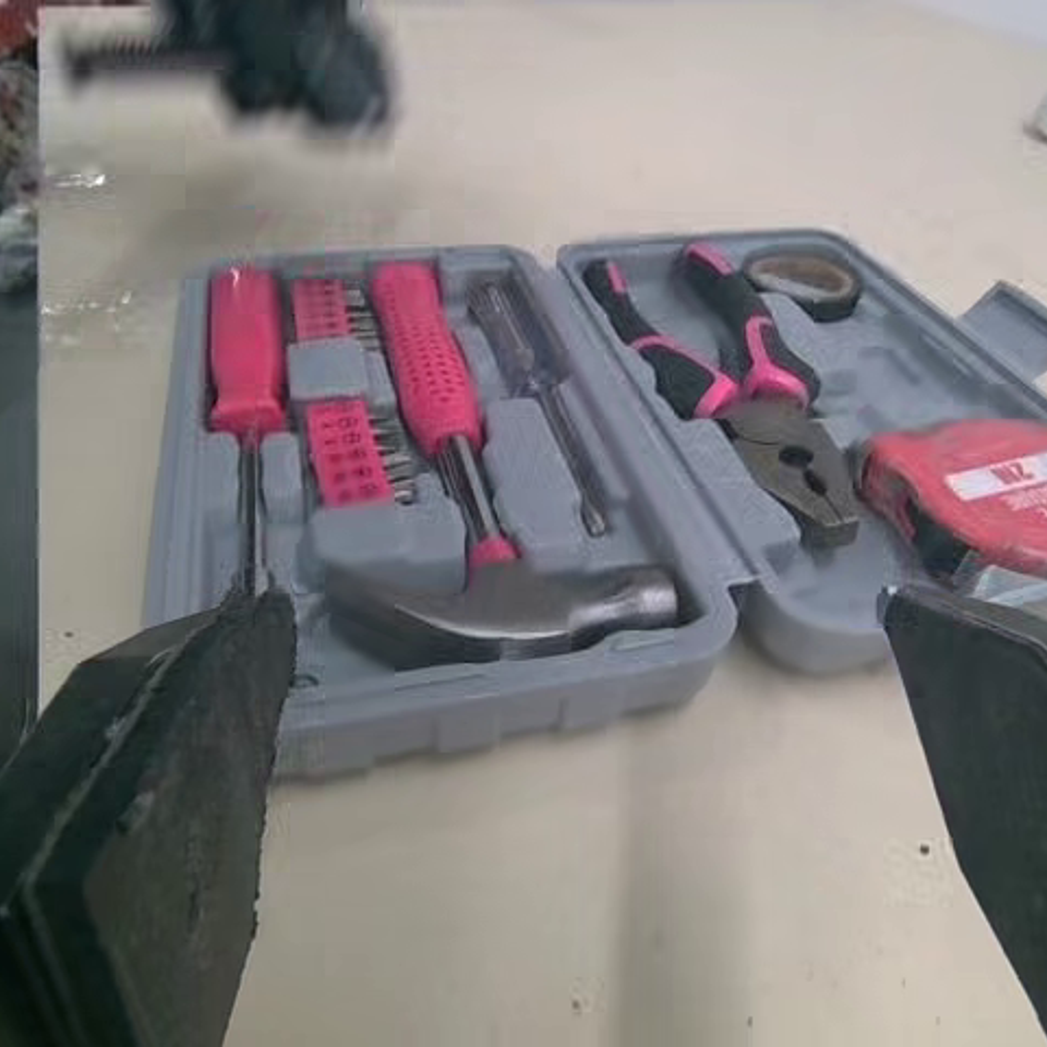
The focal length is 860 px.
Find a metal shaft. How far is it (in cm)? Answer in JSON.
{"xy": [518, 337], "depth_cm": 27.1}
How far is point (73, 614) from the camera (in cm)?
19.4
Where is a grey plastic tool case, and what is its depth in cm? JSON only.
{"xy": [899, 365], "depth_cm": 27.4}
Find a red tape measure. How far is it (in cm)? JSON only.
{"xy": [987, 491], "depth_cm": 21.3}
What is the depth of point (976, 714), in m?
0.082
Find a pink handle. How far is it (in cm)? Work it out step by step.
Position in the image: (435, 387)
Endpoints: (392, 366), (459, 348)
Size in pixels = sqrt((459 - 392)^2 + (366 - 348)^2) = 69 px
Actual size ≈ 2.1 cm
Distance from the camera = focal length * actual size / size in pixels = 860 * 2.1 / 69 = 26.2 cm
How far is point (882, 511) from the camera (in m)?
0.225
